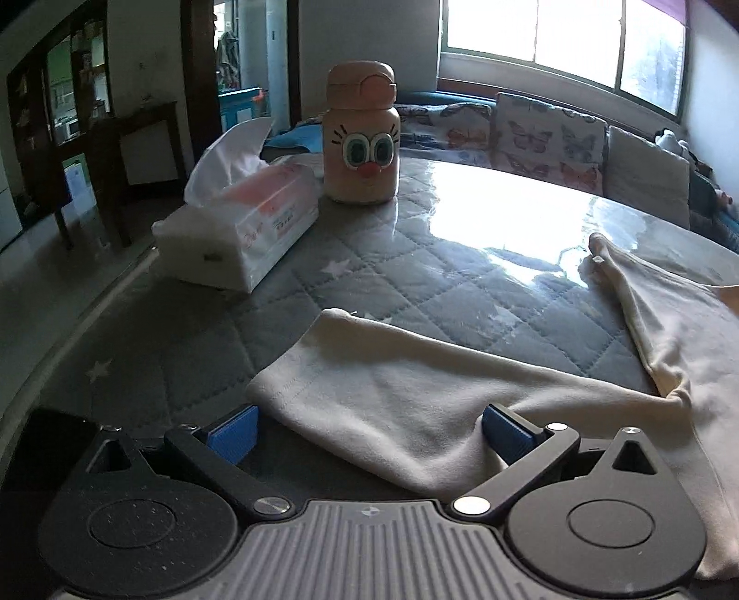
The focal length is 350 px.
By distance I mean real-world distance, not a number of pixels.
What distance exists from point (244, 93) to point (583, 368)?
3475 mm

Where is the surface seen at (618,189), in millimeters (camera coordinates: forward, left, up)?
(1382, -1297, 720)

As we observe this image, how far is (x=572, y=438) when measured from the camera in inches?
3.25

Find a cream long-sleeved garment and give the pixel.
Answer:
[684, 342]

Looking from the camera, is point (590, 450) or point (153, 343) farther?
point (153, 343)

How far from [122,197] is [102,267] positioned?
1056 mm

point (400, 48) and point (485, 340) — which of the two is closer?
point (485, 340)

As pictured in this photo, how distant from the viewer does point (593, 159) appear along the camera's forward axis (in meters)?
1.346

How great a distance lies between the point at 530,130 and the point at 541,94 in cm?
91.3

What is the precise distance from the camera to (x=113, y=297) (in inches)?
9.06

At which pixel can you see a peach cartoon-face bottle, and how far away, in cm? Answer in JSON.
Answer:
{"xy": [363, 139], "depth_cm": 29.4}

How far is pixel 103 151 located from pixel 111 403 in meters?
2.923

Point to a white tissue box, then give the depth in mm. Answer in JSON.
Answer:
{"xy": [240, 231], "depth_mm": 204}

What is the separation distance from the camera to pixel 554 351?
0.643ft

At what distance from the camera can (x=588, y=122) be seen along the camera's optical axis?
4.162 ft

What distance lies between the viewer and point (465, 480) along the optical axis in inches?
4.92

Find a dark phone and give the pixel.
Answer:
(42, 443)

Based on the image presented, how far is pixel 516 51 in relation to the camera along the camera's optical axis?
1.766 metres

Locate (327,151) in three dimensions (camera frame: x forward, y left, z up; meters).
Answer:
(0.317, 0.047, 0.176)

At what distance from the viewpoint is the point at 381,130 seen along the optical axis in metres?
0.295

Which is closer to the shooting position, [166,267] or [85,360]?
[85,360]
